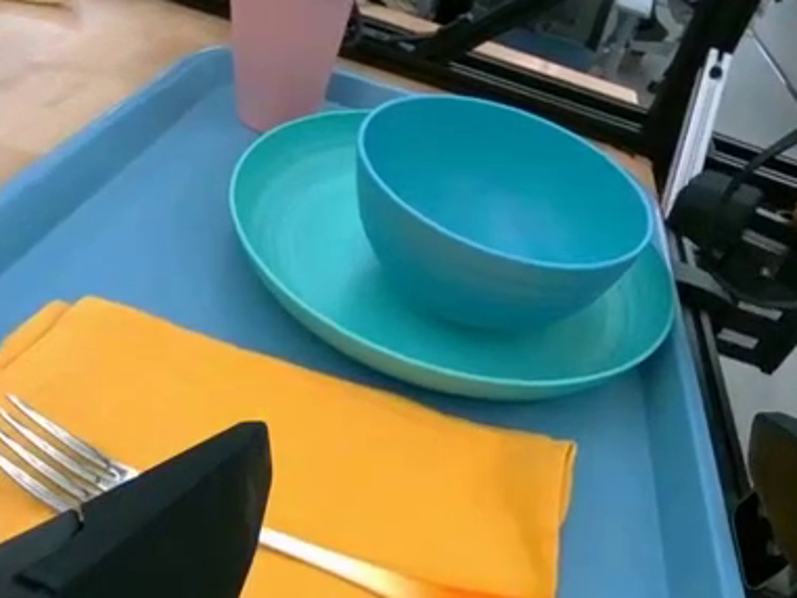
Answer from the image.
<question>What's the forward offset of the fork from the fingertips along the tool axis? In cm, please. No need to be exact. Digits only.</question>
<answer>11</answer>
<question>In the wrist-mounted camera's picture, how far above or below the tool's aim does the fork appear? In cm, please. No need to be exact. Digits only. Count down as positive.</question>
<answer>7</answer>
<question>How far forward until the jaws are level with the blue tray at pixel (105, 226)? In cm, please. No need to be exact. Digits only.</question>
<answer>25</answer>
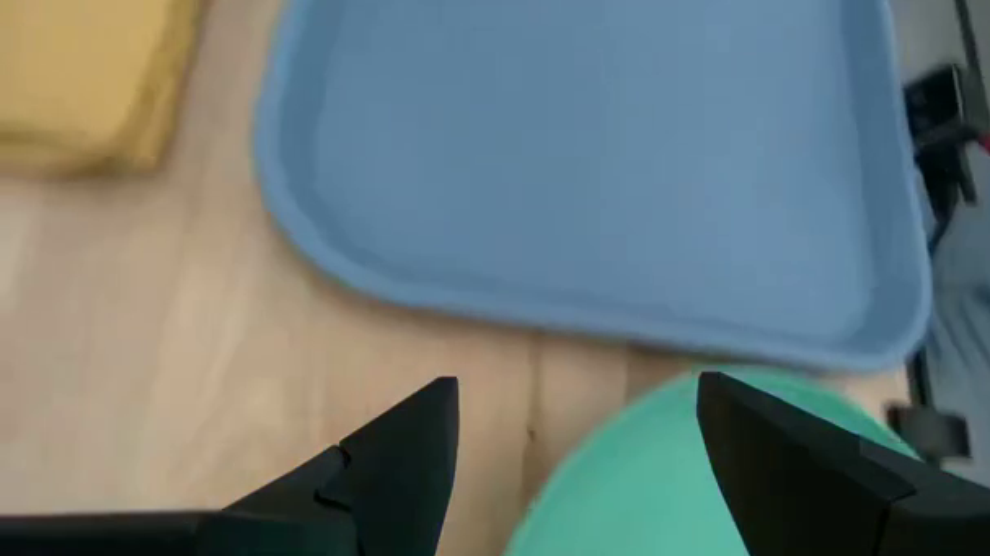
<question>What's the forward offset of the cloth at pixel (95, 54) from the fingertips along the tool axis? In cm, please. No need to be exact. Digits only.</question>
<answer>11</answer>
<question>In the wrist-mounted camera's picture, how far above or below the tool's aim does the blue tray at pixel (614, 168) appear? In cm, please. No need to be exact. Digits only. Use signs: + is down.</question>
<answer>-3</answer>
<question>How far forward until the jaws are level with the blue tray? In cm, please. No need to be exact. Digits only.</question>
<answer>18</answer>
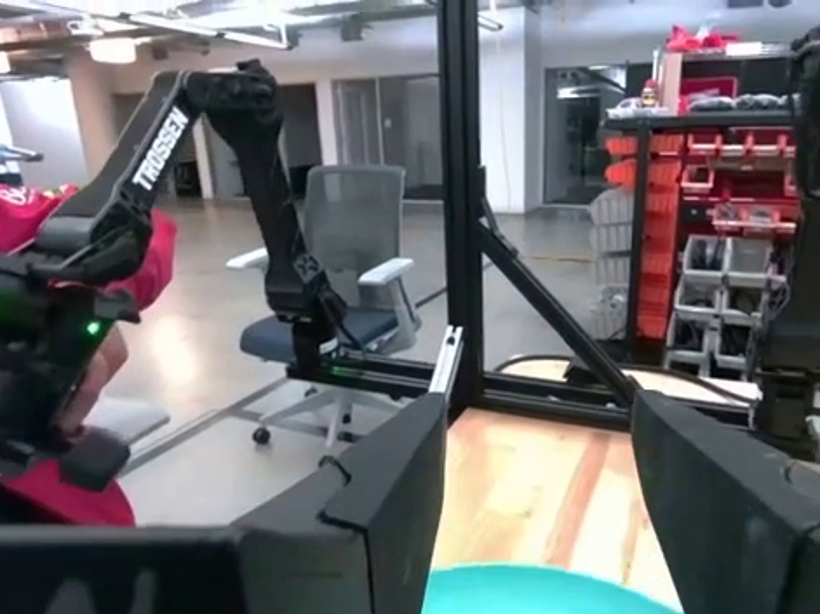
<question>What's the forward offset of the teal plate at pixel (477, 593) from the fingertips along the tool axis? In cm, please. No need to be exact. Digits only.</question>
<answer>21</answer>
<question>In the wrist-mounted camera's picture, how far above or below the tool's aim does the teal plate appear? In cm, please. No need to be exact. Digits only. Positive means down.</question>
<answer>27</answer>
